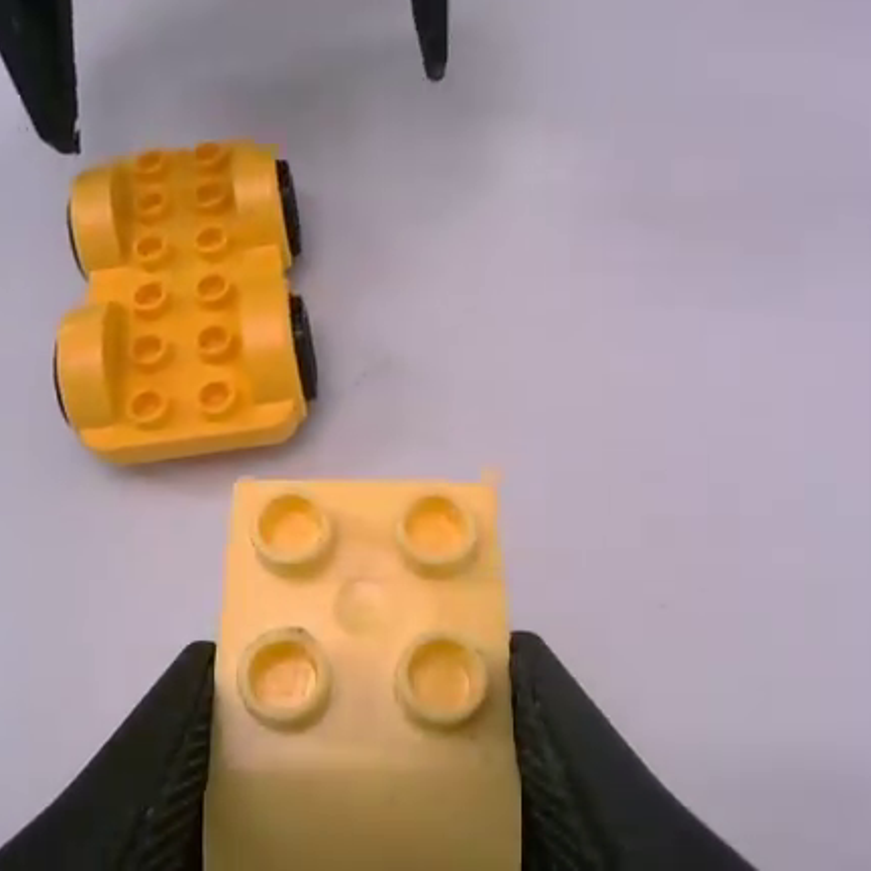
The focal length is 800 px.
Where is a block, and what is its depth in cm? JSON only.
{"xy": [362, 714], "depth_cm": 8.2}
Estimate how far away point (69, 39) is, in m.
0.21
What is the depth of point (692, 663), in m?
0.17
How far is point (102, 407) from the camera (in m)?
0.18
